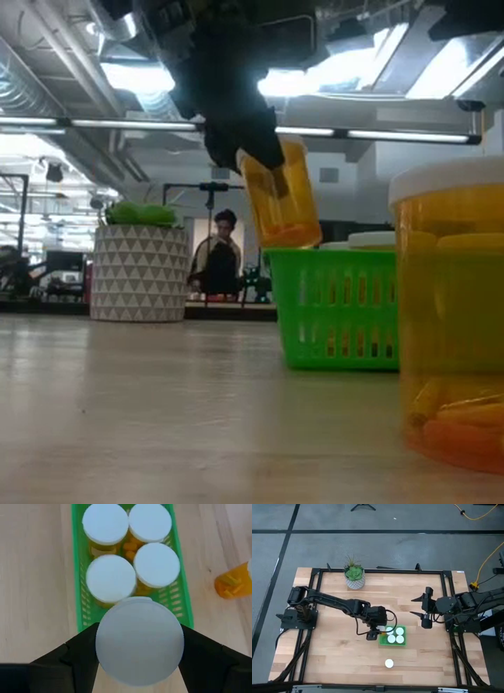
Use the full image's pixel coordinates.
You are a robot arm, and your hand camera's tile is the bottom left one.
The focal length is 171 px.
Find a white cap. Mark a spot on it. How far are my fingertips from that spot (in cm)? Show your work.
Where the fingertips would meet: pixel (131, 629), depth ≈ 11.0 cm
White cap: pixel (139, 641), depth ≈ 8.8 cm
Ahead = object depth - fingertip depth = 8.8 - 11.0 = -2.2 cm
Right of the fingertips ≈ 0.3 cm
Down from the fingertips ≈ 0.3 cm
Straight-line distance = √(ahead² + right² + down²) = √((-2.2)² + 0.3² + 0.3²) = 2.2 cm
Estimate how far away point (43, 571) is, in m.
0.217
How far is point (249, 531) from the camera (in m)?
0.273
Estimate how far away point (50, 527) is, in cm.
23.0
